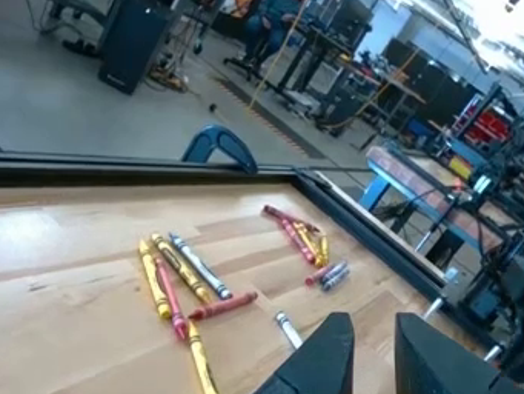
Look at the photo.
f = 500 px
**Question:** When the gripper slides sideways to push the yellow crayon at pixel (x=211, y=393), which side of the gripper leads, left or right, from the camera's view?
**Answer:** left

**Question:** For a person standing where the camera is and facing the same way, which hand, left or right, is nearer to the grey crayon at pixel (x=180, y=245)?
**Answer:** left

